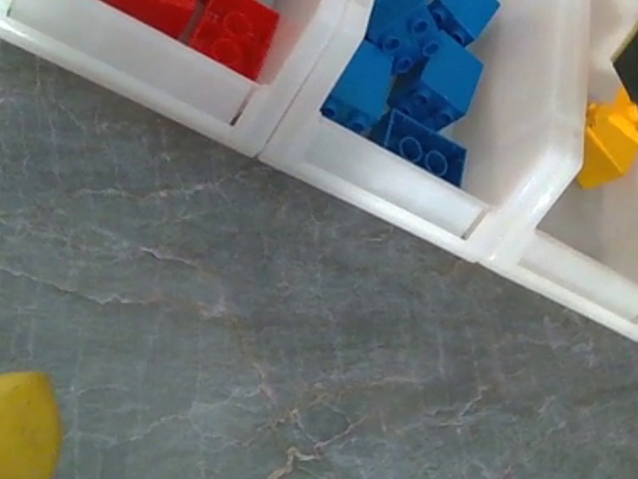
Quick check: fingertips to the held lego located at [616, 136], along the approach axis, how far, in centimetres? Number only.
30.2
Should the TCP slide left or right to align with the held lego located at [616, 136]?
right
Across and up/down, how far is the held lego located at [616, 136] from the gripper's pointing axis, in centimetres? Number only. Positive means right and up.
[14.4, -9.2]
